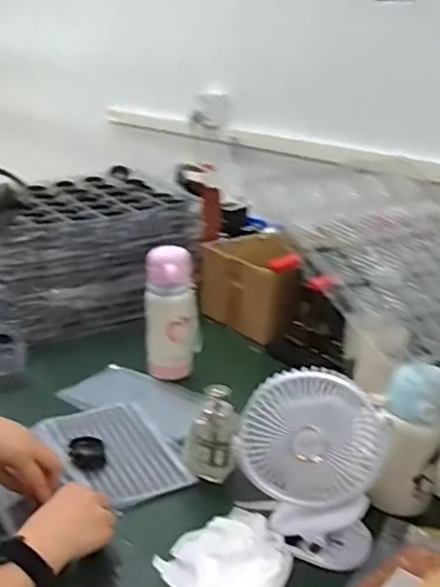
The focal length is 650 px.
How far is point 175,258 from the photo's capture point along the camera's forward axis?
100.8cm

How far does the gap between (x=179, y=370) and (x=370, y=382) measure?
1.075 ft

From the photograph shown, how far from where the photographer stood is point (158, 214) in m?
1.29

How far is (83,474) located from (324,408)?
32.1 centimetres

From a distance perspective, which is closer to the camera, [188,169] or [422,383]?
[422,383]

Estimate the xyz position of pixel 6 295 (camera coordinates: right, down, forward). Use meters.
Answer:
(-0.375, 0.003, 1.129)

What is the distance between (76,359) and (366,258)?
65.7 cm

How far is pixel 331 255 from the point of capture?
0.85 m

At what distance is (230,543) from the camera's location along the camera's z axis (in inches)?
26.81

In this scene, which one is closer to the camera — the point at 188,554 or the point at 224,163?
the point at 188,554

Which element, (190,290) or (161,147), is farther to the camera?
(161,147)

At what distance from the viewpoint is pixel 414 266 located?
89.5 cm

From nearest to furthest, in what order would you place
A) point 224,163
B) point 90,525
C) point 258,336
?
point 90,525 → point 258,336 → point 224,163

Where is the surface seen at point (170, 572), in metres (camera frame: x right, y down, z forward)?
(-0.051, 0.288, 0.645)

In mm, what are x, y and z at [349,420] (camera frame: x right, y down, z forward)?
(141, 138, 706)

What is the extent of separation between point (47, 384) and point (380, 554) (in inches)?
30.67

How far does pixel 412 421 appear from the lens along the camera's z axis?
2.380ft

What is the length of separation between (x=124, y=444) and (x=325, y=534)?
303mm

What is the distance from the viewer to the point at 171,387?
44.83 inches

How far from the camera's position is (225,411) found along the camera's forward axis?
2.641 feet

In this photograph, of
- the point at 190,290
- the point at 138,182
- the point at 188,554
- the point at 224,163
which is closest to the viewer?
the point at 188,554

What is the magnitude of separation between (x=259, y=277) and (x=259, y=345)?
0.441 ft

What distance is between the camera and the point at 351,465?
0.68m
